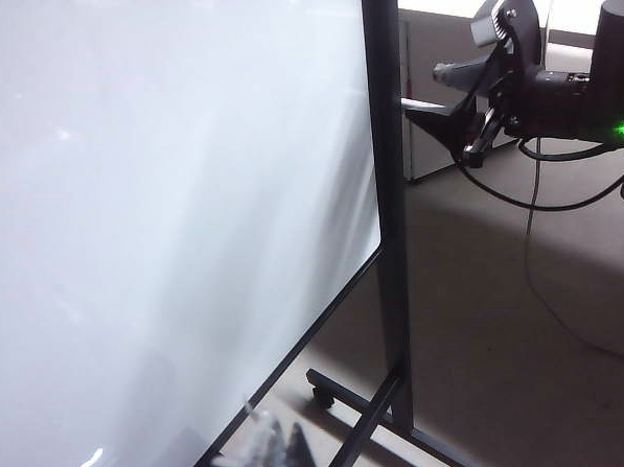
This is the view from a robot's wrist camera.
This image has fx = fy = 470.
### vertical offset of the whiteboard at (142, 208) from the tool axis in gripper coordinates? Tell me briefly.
It's 4.3 cm down in the gripper's frame.

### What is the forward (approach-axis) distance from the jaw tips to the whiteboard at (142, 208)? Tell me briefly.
Close to 21.1 cm.

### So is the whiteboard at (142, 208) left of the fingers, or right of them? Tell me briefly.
Left.

